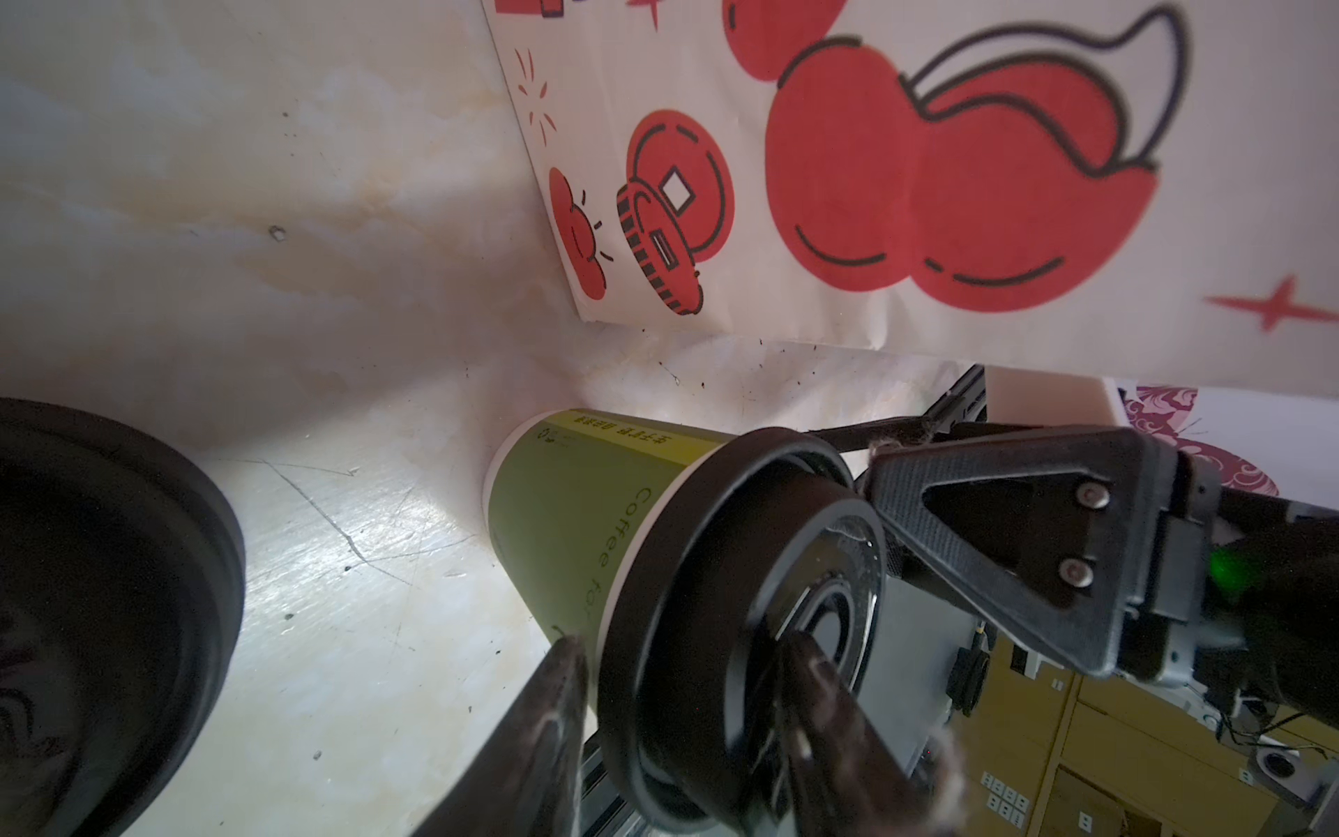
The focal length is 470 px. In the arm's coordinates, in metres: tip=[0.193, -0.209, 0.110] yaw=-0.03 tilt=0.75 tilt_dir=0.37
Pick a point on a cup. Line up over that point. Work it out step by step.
Cup: at (572, 508)
Spot straight below the gripper: (673, 669)
Error right in the picture ≈ 0.003 m
Error up in the picture ≈ 0.017 m
Picture right, in the arm's axes = (cos(yaw), sin(yaw)) = (cos(-0.03), sin(-0.03)) = (1.000, -0.030)
Picture up, in the arm's axes = (-sin(yaw), cos(yaw)) = (0.030, 1.000)
Move = error right × picture right + error up × picture up = 0.003 × (1.000, -0.030) + 0.017 × (0.030, 1.000) = (0.004, 0.017) m
Goal = tip + move = (0.193, -0.209) + (0.004, 0.017) = (0.197, -0.192) m
Distance to move = √(0.004² + 0.017²) = 0.017 m
Lined up before moving (within 0.02 m)? 0.017 < 0.02, so yes
